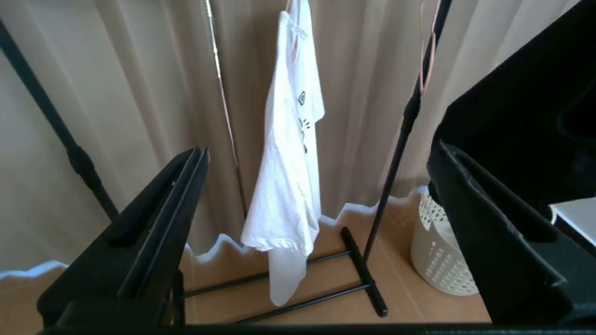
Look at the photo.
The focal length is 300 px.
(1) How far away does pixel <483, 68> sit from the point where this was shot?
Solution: approximately 1037 mm
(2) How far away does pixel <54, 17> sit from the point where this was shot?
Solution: approximately 620 mm
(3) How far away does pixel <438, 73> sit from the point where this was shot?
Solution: approximately 1011 mm
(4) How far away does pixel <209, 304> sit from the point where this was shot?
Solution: approximately 1209 mm
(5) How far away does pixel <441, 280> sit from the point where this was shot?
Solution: approximately 1198 mm
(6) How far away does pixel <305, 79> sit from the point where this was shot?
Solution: approximately 685 mm
